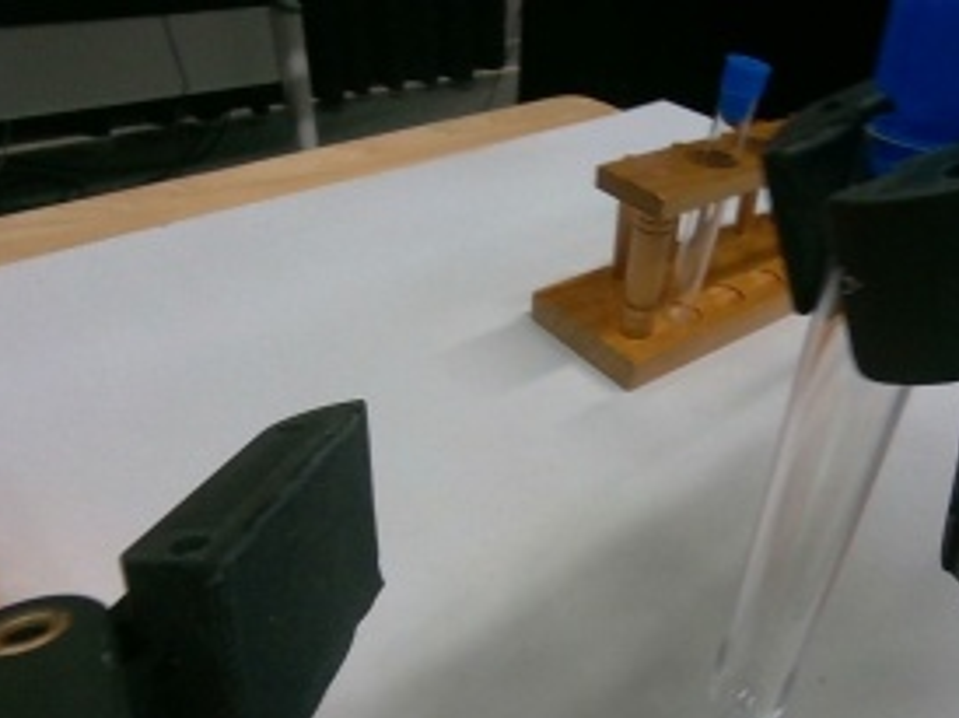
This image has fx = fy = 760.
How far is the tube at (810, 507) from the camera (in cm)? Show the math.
True span ≈ 1.3 cm
Endpoints: (768, 496), (860, 520)
Span in the image = √((860 − 768)² + (520 − 496)²) = 95 px
Depth = focal length × true span ÷ span in the image = 760 × 1.3 ÷ 95 = 10.4 cm
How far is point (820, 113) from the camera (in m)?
0.09
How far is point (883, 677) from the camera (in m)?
0.23
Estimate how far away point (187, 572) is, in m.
0.06
